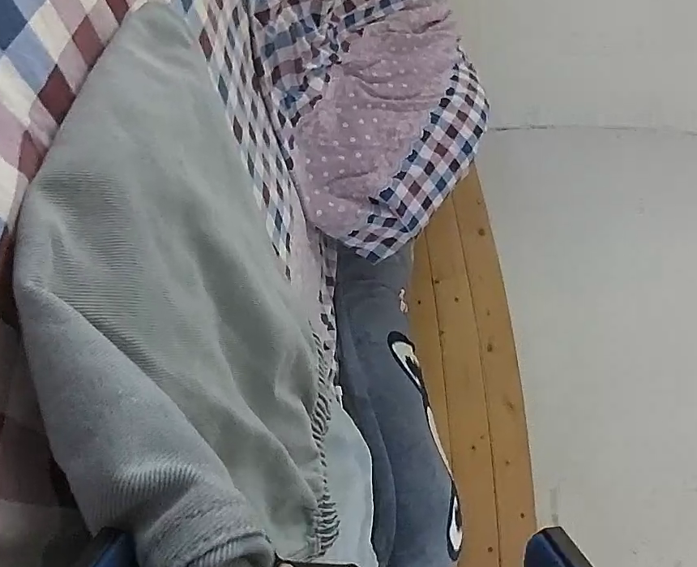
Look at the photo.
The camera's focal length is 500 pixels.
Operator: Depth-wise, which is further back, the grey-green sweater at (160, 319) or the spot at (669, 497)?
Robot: the spot at (669, 497)
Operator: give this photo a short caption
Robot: clothing and bedding on a bed
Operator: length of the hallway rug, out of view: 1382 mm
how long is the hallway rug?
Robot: 1382 mm
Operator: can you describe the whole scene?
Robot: the view looks sideways across a bed with checked bedding and a ribbed-edged grey-green garment or cloth lying on it. there's a pinkish polka dot pillow with a checked border, and a blue-grey cushion with cartoon eyes next to it. light wooden boards run alongside, with a plain pale surface beyond them and dark gripper tips at the bottom edge.
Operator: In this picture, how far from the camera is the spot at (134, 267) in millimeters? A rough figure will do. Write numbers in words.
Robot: one hundred sixty-one millimetres
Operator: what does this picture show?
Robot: a grey-green piece of clothing or fabric lies on checked bedding, with a polka dot pillow and a long blue-grey cushion beside some wooden boards.
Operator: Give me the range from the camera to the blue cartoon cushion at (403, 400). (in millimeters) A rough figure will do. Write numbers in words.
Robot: eight hundred ninety-eight millimetres
